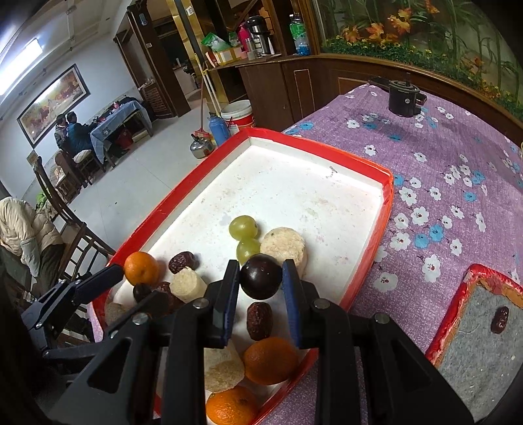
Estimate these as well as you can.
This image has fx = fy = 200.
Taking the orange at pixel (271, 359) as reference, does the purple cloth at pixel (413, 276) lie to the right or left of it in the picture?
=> Right.
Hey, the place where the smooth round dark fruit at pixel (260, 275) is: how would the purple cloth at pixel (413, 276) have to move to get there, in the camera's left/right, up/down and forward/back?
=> Left by 131 mm, up by 17 mm, back by 14 mm.
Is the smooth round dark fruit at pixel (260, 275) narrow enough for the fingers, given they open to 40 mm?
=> Yes.
